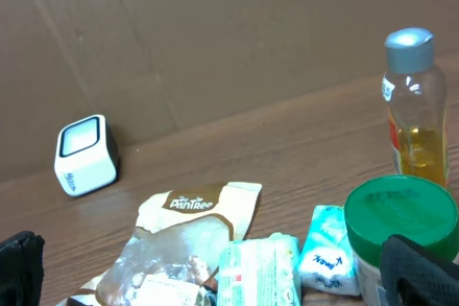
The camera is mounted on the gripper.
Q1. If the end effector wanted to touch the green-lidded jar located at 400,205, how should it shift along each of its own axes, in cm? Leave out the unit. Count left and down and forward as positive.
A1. -11.4, +6.3, +10.3

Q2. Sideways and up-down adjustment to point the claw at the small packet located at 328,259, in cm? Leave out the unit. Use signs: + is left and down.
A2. -8.4, +13.3

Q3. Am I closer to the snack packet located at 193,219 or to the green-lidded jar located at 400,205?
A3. green-lidded jar

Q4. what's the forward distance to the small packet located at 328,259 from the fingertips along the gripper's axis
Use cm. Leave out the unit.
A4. 12.5

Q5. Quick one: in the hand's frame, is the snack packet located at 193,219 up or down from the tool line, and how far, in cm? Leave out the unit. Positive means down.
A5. +17.8

